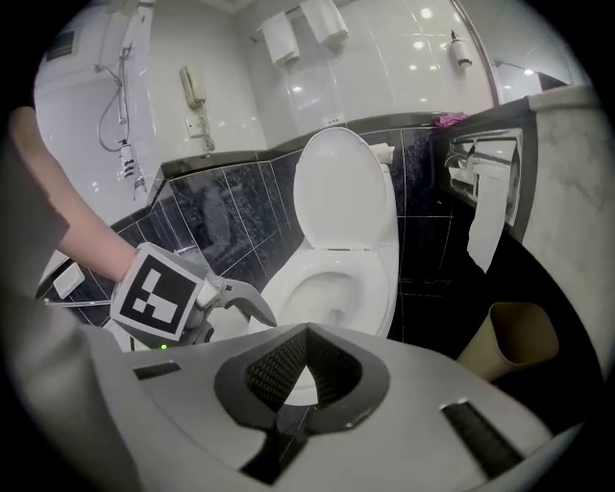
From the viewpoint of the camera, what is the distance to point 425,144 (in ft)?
1.41

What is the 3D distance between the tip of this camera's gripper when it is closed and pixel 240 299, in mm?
113

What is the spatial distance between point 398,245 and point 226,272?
28.10 inches

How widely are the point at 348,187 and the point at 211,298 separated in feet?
1.64

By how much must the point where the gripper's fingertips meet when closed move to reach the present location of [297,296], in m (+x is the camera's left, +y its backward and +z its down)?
(0.031, -0.374, 0.107)

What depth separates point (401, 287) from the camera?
790mm

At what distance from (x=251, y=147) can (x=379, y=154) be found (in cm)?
61.2

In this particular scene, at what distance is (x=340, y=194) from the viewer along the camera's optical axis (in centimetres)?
49.6

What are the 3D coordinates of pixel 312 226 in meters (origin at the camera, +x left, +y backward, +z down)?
(-0.017, -0.579, -0.093)

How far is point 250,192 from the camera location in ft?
2.18

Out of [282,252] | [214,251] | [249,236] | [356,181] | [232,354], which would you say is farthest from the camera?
[282,252]

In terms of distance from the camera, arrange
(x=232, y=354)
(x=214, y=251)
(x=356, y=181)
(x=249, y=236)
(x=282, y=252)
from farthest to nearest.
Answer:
(x=282, y=252), (x=249, y=236), (x=214, y=251), (x=356, y=181), (x=232, y=354)

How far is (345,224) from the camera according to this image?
0.52 m

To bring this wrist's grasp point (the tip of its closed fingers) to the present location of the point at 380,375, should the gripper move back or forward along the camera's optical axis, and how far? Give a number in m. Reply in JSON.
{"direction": "back", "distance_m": 0.065}

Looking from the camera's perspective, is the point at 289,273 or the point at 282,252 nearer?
the point at 289,273

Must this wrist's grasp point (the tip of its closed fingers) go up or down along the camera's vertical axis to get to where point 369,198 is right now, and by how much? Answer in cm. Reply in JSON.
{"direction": "up", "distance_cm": 22.5}

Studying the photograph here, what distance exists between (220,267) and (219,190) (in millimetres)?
318

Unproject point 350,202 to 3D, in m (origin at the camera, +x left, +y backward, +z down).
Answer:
(-0.147, -0.489, -0.167)

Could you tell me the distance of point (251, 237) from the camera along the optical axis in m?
0.69

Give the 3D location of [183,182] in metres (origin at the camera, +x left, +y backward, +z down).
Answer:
(0.438, -0.387, -0.235)

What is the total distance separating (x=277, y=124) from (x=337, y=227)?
0.66 meters

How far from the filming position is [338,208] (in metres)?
0.51

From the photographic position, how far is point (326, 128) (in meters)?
0.56

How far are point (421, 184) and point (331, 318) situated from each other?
2.311ft

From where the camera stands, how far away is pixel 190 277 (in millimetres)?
106

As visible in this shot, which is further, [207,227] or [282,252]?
[282,252]

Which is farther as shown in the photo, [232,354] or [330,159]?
[330,159]
